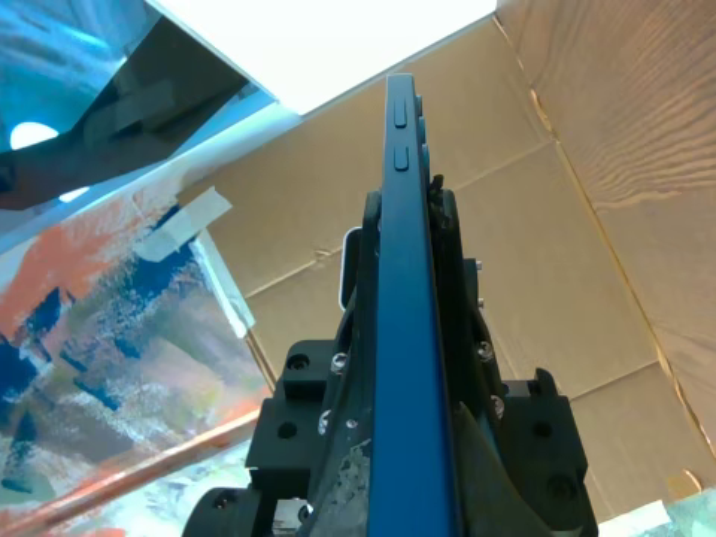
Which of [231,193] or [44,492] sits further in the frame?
[44,492]

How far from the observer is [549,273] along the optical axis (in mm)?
737

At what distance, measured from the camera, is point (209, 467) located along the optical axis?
2.820ft

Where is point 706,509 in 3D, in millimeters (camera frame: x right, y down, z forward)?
(553, 384, 717)

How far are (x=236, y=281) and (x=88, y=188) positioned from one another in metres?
0.304

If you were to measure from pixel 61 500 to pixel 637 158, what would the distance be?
1.073 m

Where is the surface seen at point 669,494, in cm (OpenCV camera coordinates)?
(49.7, 36.2, 72.7)

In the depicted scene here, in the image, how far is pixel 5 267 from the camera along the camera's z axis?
906 mm

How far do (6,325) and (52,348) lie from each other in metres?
0.097

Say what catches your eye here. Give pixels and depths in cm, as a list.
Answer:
- painted sheet [63, 343]: 89.3 cm

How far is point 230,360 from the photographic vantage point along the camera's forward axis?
2.739ft

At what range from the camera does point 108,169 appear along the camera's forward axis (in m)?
0.849

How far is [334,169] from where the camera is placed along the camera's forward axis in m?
0.779

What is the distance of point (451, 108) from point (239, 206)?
0.376 meters

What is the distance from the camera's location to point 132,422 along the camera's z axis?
879 millimetres

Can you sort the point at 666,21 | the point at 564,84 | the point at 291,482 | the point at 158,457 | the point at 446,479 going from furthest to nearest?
the point at 158,457, the point at 564,84, the point at 666,21, the point at 291,482, the point at 446,479

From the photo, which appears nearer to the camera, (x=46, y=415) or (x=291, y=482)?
(x=291, y=482)

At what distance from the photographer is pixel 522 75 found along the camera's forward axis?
0.722 meters
